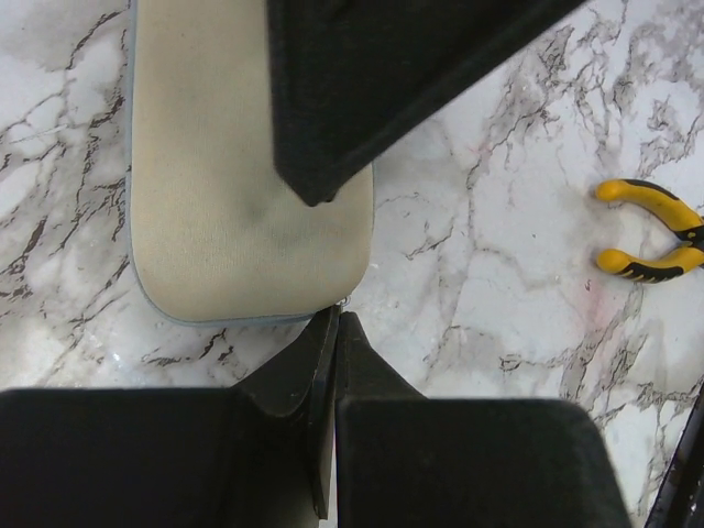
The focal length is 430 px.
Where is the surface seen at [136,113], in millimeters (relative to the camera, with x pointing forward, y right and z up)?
(113, -58, 41)

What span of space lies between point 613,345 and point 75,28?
28.8 cm

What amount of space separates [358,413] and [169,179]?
97 mm

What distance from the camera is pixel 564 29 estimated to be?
253 millimetres

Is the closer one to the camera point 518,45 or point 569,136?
point 518,45

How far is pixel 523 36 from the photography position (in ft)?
0.199

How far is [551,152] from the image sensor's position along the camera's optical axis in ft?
0.774

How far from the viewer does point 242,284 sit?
0.116m

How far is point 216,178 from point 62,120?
0.262 feet

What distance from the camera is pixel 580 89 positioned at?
25.1cm

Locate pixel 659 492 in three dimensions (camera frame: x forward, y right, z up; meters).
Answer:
(0.237, 0.169, -0.124)

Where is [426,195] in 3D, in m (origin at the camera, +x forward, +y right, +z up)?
(0.202, 0.033, 0.035)

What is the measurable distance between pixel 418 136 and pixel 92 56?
136mm

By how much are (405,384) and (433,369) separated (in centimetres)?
11.5

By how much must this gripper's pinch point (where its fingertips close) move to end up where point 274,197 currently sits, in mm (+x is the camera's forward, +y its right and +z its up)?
(-32, -16, 38)

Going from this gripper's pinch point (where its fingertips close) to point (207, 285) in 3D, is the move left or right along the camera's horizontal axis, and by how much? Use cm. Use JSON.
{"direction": "left", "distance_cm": 3.3}

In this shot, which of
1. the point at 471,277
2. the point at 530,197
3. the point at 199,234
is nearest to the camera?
the point at 199,234

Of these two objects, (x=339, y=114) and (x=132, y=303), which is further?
(x=132, y=303)

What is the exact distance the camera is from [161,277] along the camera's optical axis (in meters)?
0.111

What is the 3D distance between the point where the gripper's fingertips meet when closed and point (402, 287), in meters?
0.051

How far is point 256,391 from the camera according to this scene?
7.7 cm

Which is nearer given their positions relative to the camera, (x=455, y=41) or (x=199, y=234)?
(x=455, y=41)

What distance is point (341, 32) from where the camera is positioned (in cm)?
7.2

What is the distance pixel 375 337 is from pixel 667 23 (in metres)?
0.306

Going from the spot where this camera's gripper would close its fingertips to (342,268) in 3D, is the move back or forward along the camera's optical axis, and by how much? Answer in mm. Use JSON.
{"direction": "back", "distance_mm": 24}

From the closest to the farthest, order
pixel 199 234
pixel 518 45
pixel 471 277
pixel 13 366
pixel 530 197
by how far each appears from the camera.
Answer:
pixel 518 45, pixel 199 234, pixel 13 366, pixel 471 277, pixel 530 197

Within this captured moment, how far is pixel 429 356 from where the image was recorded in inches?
7.56
